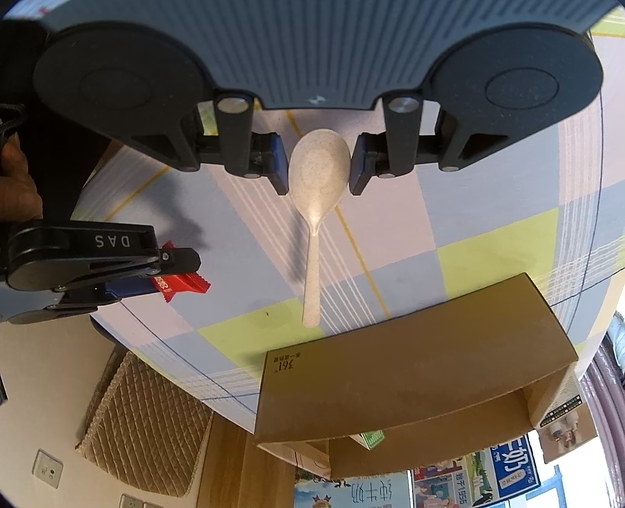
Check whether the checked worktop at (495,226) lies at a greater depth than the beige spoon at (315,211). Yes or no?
yes
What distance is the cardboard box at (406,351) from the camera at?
11 inches
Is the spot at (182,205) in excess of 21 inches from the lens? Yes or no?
no
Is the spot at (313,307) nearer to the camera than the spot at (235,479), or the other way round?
the spot at (313,307)
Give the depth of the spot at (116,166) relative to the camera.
8 inches
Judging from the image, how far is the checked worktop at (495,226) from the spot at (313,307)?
7 inches
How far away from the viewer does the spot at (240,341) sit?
13 inches
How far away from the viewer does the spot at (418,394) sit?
9 inches
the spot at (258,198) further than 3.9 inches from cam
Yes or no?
yes
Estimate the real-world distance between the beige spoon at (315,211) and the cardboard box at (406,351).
7 inches
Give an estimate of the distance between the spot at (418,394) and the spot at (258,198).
8 inches
